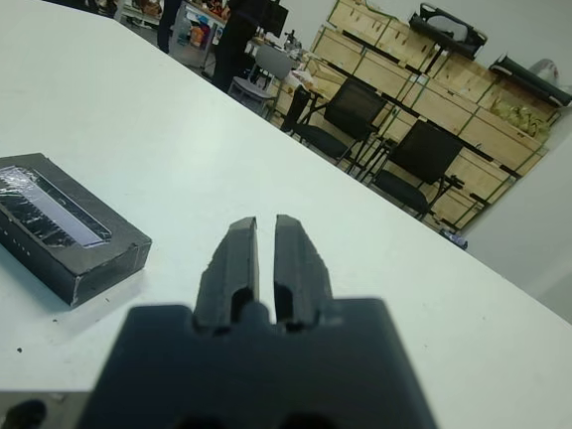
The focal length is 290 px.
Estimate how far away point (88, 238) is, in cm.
17.7
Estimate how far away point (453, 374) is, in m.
0.270
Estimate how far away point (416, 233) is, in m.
0.536
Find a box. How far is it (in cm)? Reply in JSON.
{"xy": [54, 225], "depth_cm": 17.3}
